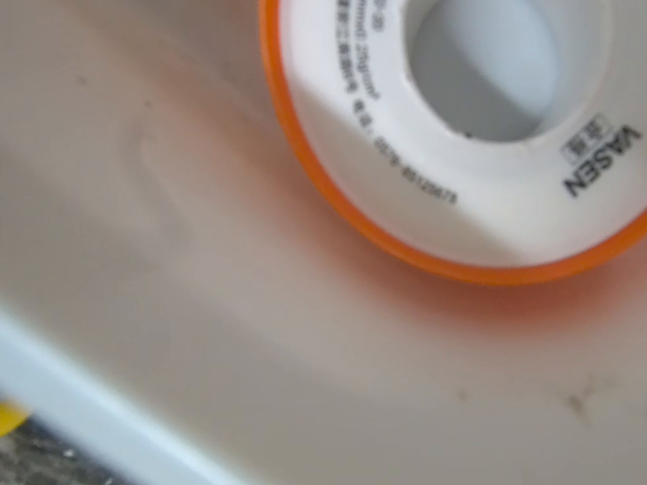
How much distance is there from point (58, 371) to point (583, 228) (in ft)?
0.209

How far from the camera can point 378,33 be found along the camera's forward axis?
2.59 inches

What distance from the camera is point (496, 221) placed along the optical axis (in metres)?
0.064

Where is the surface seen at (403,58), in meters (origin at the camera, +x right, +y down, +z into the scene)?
(0.012, -0.026, 0.065)

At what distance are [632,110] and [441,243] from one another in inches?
1.40

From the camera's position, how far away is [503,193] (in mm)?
64

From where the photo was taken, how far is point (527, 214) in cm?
6.3

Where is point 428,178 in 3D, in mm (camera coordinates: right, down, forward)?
(17, -9, 66)

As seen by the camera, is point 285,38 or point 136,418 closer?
point 136,418

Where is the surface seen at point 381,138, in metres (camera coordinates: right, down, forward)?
(0.009, -0.015, 0.067)

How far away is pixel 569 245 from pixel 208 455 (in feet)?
0.180

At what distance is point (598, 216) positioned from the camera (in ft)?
0.198

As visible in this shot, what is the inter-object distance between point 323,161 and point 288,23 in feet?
0.065

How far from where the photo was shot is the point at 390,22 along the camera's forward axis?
0.065 metres

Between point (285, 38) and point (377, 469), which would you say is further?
point (285, 38)

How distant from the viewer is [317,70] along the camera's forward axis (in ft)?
0.224

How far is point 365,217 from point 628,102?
4.4 centimetres

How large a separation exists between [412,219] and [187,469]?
0.143ft

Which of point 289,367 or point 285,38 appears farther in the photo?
point 285,38

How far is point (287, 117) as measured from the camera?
7.0cm

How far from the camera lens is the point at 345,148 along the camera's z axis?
0.069m
